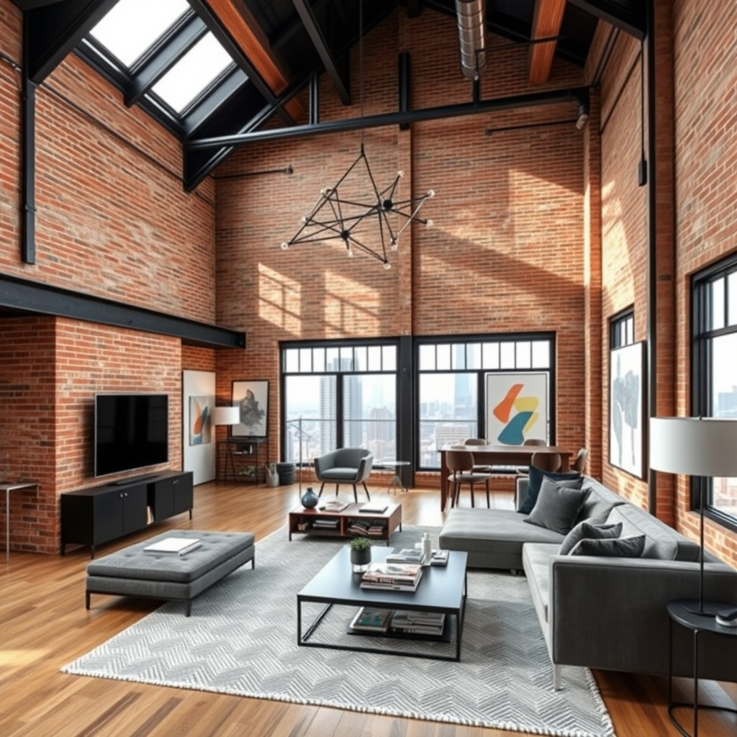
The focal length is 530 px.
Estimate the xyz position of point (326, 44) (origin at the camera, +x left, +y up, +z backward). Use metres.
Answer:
(0.59, 4.58, -7.50)

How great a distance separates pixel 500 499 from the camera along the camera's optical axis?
7.92 metres

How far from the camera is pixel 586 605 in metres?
2.80

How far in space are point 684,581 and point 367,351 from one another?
271 inches

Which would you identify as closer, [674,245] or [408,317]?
[674,245]

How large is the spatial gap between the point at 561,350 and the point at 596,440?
1.51 m

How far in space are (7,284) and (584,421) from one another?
762 cm

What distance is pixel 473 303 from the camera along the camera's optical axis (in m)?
8.69

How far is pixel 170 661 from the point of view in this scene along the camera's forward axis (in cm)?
313

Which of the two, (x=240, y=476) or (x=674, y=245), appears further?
(x=240, y=476)

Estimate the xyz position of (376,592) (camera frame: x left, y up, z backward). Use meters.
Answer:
(-0.05, -1.40, -3.32)

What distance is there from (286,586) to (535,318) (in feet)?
19.3

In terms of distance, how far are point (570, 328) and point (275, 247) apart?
5.22m

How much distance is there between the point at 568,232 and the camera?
27.4 ft

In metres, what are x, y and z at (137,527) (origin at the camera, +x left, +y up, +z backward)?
(2.54, -1.75, -5.82)

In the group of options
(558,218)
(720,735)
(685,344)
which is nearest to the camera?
(720,735)

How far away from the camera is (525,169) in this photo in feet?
28.0

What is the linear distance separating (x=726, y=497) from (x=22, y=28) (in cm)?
798

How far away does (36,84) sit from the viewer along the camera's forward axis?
570 centimetres

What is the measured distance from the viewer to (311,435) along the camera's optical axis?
373 inches

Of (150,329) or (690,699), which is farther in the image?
(150,329)

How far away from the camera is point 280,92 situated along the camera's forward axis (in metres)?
8.78

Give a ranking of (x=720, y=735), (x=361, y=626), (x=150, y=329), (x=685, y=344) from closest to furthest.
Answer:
(x=720, y=735)
(x=361, y=626)
(x=685, y=344)
(x=150, y=329)
